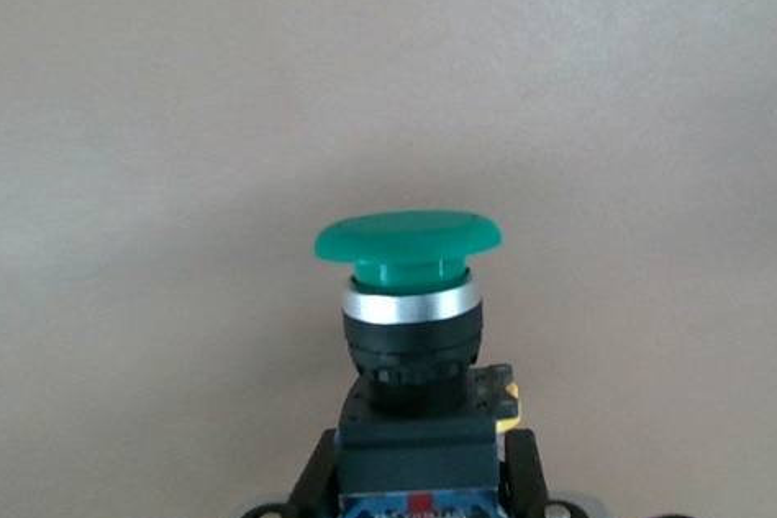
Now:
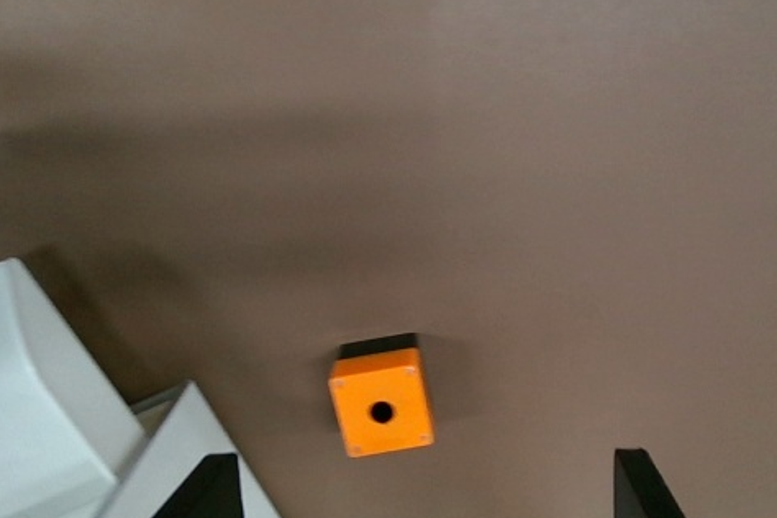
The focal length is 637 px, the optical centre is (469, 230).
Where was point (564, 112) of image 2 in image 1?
[564, 217]
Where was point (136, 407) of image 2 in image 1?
out of view
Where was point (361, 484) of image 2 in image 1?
out of view
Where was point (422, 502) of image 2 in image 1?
out of view
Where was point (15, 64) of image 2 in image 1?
out of view
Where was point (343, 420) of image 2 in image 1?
out of view
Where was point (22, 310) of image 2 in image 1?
out of view
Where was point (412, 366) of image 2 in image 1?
out of view
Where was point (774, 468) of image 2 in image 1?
out of view
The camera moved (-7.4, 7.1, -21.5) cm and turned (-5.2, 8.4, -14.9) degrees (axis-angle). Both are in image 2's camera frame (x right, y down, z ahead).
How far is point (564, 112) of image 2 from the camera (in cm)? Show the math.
Match in image 1: (564, 217)
Lens distortion: small
Corrected for the turn = (564, 217) rotated by (5.2, -8.4, 14.9) degrees = (479, 173)
Disparity in x = 479 − 564 = -85 px
Pixels from centre = 479 − 469 = 10 px
Depth = (focal length × move right − pixels from centre × move ahead) ÷ disparity = (637 × (-7.4) − 10 × (-21.5)) ÷ (-85) = (-4713.8 − (-215)) ÷ (-85) = -4498.8 ÷ (-85) = 52.9 cm
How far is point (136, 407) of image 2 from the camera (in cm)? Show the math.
Match in image 1: out of view, so can't triangulate
Depth by eye ≈ 57.1 cm
